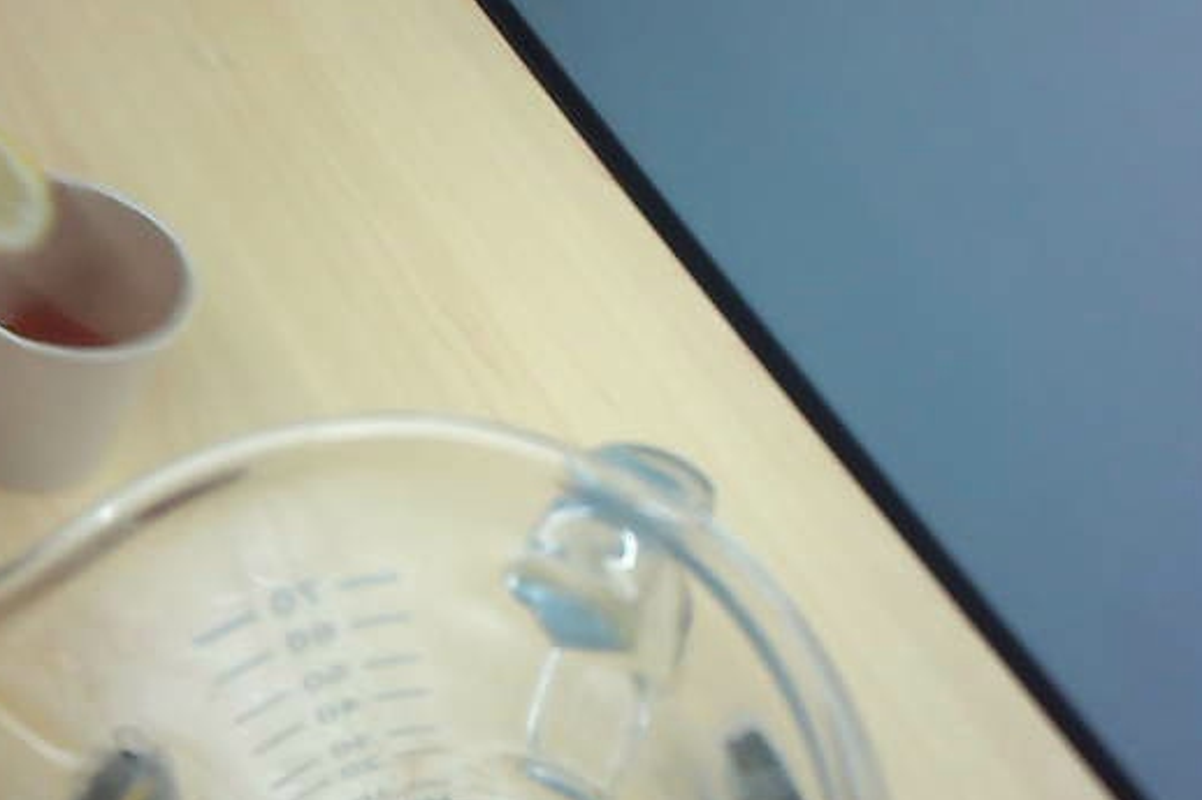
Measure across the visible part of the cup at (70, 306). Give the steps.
Real size ≈ 10.7 cm
Edges: (67, 179), (76, 478)
Size in pixels = sqrt((76 - 67)^2 + (478 - 179)^2) = 299 px
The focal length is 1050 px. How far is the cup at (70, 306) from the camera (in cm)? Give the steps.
Distance = focal length * real size / size in pixels = 1050 * 10.7 / 299 = 37.6 cm
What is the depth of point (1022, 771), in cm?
52.0
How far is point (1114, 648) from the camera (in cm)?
163.1
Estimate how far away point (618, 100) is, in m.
2.183
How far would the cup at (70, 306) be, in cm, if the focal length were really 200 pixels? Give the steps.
Distance = focal length * real size / size in pixels = 200 * 10.7 / 299 = 7.2 cm
